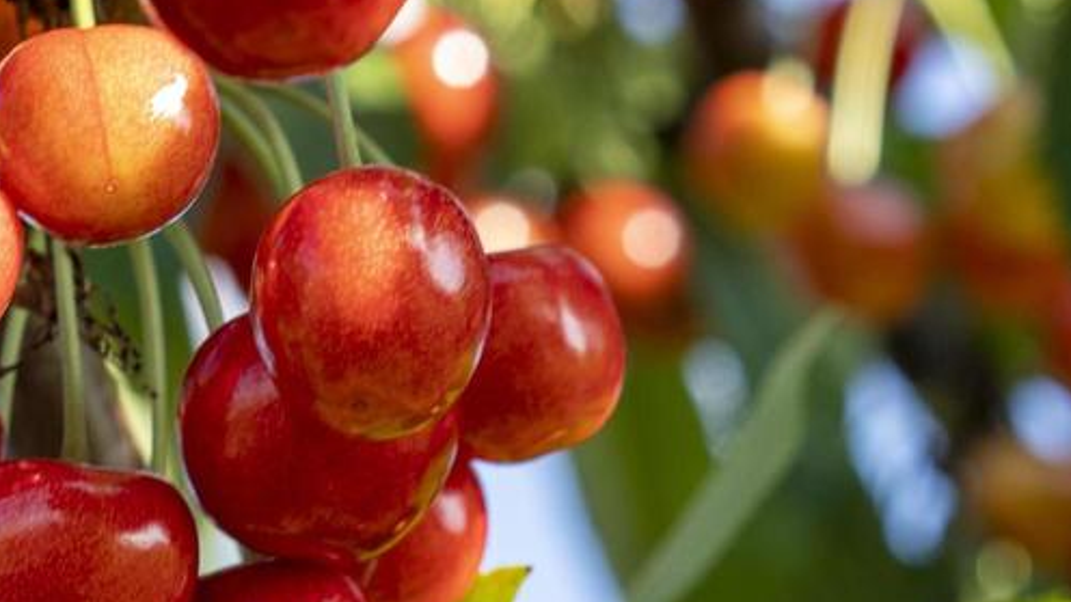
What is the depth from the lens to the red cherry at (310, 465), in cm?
76.8
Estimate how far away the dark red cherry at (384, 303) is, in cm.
75.3
